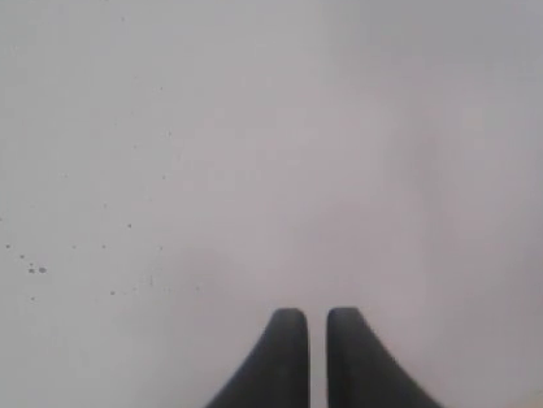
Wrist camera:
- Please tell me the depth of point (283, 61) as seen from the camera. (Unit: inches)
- Measured from the camera, point (283, 61) is 27.4 inches away.
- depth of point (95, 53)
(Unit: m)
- Seen from the camera, point (95, 53) lies at a depth of 0.618 meters.
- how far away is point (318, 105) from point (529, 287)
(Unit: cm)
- The distance from point (529, 287) to point (318, 105) is 40.7 centimeters.
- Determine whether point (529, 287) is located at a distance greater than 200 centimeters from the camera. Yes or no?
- no
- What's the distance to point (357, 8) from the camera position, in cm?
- The range from the camera to point (357, 8) is 73.6 centimeters.
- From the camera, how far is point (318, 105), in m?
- The distance between the lens and point (318, 105) is 0.714 meters.
